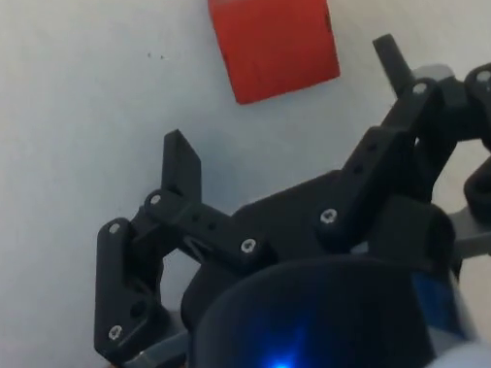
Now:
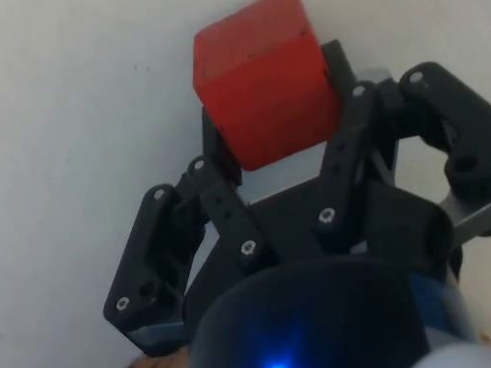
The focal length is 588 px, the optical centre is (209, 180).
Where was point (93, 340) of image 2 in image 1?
[85, 329]
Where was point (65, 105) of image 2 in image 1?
[77, 91]
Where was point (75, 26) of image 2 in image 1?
[93, 13]
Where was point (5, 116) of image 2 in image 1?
[16, 99]
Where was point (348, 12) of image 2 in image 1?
[359, 14]
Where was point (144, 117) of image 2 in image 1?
[153, 107]
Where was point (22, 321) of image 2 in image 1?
[15, 308]
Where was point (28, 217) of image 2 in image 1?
[30, 203]
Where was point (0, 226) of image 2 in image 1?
[1, 210]
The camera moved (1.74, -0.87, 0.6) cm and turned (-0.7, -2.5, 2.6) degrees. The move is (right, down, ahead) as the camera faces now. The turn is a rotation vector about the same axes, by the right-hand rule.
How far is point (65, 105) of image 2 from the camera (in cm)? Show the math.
Same point in image 1: (77, 91)
Lens distortion: small
Corrected for the turn = (77, 91) rotated by (0.7, 2.5, -2.6) degrees = (99, 90)
Parallax in x = 99 − 65 = 34 px
Pixels from centre = 99 − 209 = -110 px
Depth = (focal length × move right − pixels from centre × move ahead) / parallax = (588 × 1.74 − (-110) × 0.6) / 34 = (1023.12 − (-66)) / 34 = 1089.12 / 34 = 32.0 cm
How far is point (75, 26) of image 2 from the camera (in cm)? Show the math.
Same point in image 1: (93, 13)
Lens distortion: small
Corrected for the turn = (93, 13) rotated by (0.7, 2.5, -2.6) degrees = (112, 11)
Parallax in x = 112 − 75 = 37 px
Pixels from centre = 112 − 209 = -97 px
Depth = (focal length × move right − pixels from centre × move ahead) / parallax = (588 × 1.74 − (-97) × 0.6) / 37 = (1023.12 − (-58.2)) / 37 = 1081.32 / 37 = 29.2 cm
